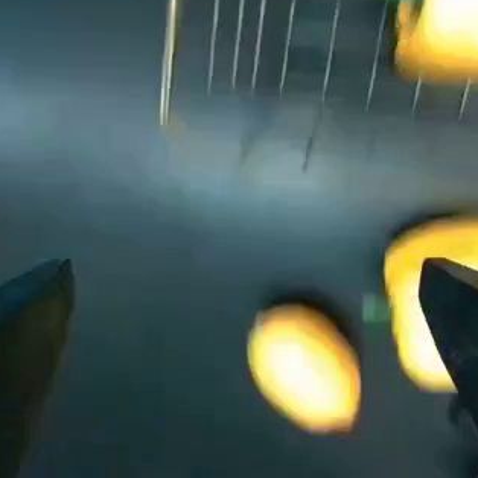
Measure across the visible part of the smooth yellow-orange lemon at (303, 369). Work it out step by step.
Real size ≈ 6.7 cm
Edges: (250, 369), (358, 369)
Apparent size = 358 - 250 = 108 px
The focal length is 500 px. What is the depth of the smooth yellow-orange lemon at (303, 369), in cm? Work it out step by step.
Depth = focal length * real size / apparent size = 500 * 6.7 / 108 = 31.0 cm
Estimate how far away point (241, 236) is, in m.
0.329
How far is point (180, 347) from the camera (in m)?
0.362
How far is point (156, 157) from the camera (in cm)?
32.9
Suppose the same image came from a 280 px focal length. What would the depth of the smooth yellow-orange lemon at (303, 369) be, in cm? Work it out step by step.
Depth = focal length * real size / apparent size = 280 * 6.7 / 108 = 17.4 cm
